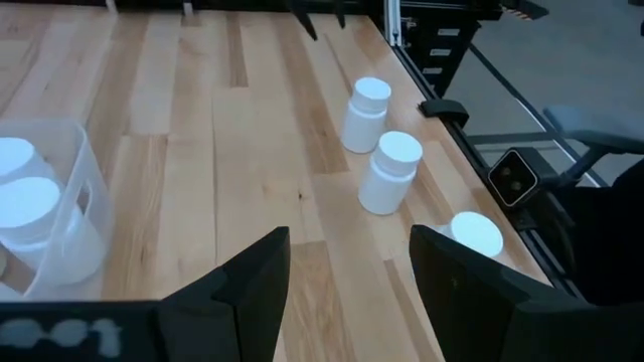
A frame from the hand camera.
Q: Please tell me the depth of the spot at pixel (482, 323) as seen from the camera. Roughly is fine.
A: 65 millimeters.
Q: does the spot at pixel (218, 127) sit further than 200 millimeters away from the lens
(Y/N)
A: Y.
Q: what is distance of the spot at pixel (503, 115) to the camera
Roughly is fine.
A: 1989 millimeters.
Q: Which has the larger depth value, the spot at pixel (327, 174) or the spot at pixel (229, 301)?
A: The spot at pixel (327, 174).
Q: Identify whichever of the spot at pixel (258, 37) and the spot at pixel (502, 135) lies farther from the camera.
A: The spot at pixel (502, 135).
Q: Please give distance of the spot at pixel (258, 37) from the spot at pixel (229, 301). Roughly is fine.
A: 497 millimeters.
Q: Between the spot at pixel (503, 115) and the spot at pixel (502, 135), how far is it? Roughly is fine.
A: 215 millimeters.
